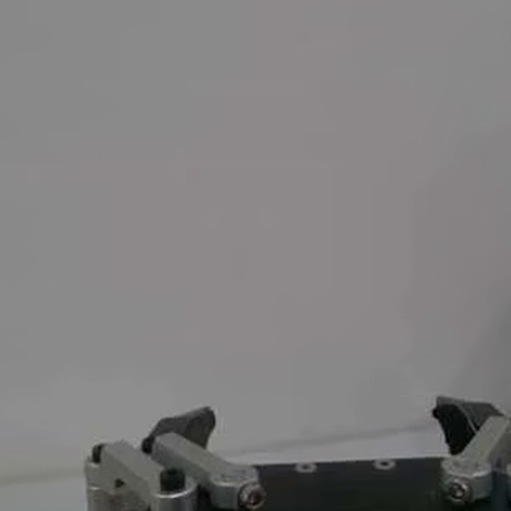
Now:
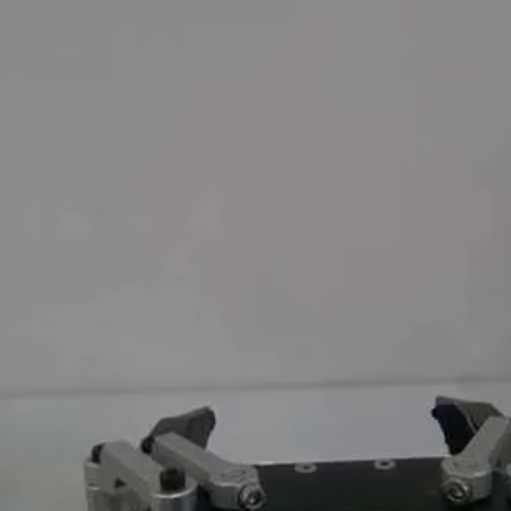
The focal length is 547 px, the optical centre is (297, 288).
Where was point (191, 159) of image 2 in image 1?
[126, 232]
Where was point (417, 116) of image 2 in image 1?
[342, 175]
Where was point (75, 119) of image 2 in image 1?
[8, 202]
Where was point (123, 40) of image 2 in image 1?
[51, 124]
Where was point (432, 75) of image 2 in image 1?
[352, 136]
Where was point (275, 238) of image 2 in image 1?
[216, 303]
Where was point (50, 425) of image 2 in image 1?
out of view
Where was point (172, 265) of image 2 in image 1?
[116, 337]
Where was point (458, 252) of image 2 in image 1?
[397, 300]
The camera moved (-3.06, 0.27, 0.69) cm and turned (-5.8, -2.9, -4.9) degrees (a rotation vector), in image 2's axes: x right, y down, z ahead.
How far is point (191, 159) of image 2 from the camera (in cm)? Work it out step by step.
Match in image 1: (126, 232)
Lens distortion: small
Corrected for the turn = (126, 232) rotated by (5.8, 2.9, 4.9) degrees = (161, 163)
Shift in x = 161 - 191 = -30 px
Pixels from centre = 161 - 297 = -136 px
Depth = (focal length * move right - pixels from centre * move ahead) / shift = (547 * (-3.06) - (-136) * 0.69) / (-30) = (-1673.82 - (-93.84)) / (-30) = -1579.98 / (-30) = 52.7 cm
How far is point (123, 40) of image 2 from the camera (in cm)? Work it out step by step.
Match in image 1: (51, 124)
Lens distortion: small
Corrected for the turn = (51, 124) rotated by (5.8, 2.9, 4.9) degrees = (92, 46)
Shift in x = 92 - 123 = -31 px
Pixels from centre = 92 - 297 = -205 px
Depth = (focal length * move right - pixels from centre * move ahead) / shift = (547 * (-3.06) - (-205) * 0.69) / (-31) = (-1673.82 - (-141.45)) / (-31) = -1532.37 / (-31) = 49.4 cm
